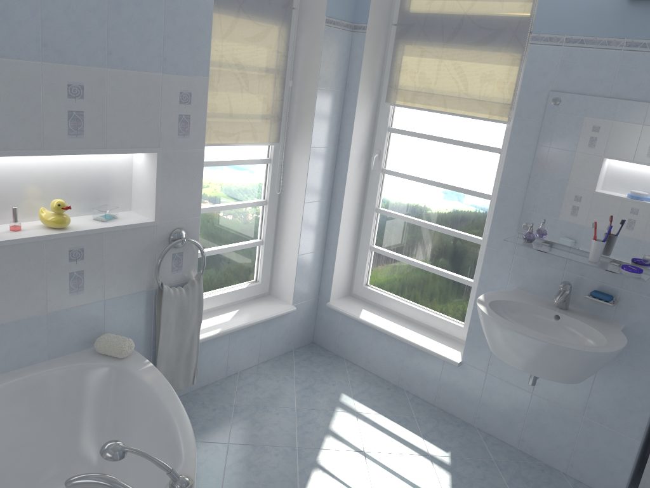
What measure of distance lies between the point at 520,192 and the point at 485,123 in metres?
0.50

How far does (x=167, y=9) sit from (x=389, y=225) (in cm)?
182

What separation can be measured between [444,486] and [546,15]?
221 centimetres

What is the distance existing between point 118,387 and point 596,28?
8.48 ft

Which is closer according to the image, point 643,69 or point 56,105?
point 56,105

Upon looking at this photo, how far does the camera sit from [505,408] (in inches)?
117

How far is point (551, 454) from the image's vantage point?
2849mm

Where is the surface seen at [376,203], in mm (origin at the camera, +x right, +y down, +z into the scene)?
(325, -256, 3578)

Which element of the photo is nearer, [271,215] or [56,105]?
[56,105]

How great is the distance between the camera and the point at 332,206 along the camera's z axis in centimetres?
356

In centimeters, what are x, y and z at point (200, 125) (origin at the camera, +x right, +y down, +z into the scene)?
(-59, -56, 265)

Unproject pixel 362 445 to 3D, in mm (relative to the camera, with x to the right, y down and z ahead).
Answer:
(190, 1015, 2834)

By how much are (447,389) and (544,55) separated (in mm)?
1827

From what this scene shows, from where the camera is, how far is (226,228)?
3.24 meters

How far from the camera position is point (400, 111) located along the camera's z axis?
3382mm

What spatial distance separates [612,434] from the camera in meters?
2.64

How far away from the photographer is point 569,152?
8.47 ft

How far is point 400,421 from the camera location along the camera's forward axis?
3073 mm

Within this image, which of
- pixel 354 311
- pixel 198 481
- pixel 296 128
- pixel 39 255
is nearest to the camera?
pixel 39 255

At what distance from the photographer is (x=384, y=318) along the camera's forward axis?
3550mm

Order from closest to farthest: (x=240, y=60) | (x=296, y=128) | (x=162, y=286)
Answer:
(x=162, y=286) < (x=240, y=60) < (x=296, y=128)

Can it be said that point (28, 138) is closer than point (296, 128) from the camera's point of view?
Yes

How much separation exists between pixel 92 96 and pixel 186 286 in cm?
101
